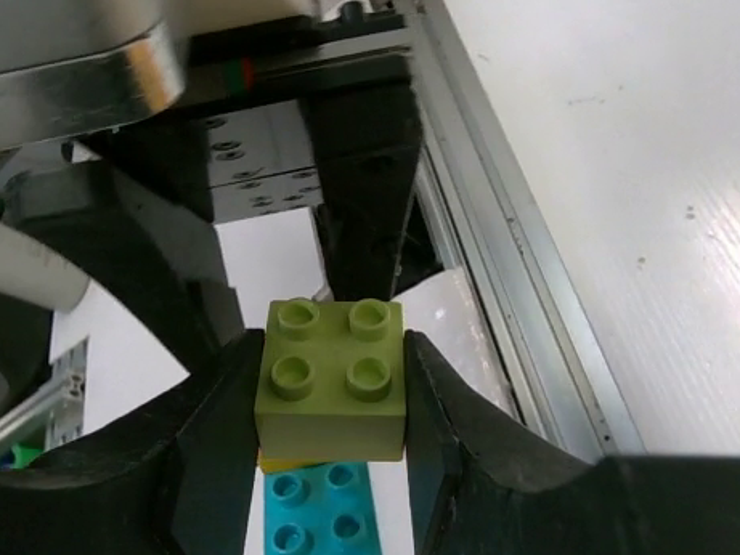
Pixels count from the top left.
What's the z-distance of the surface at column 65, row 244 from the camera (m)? Roughly 0.129 meters from the viewpoint.
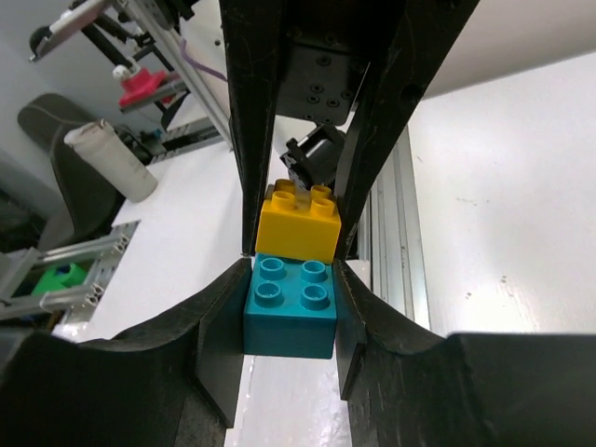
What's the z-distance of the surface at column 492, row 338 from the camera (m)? Roughly 0.034 meters from the viewpoint.
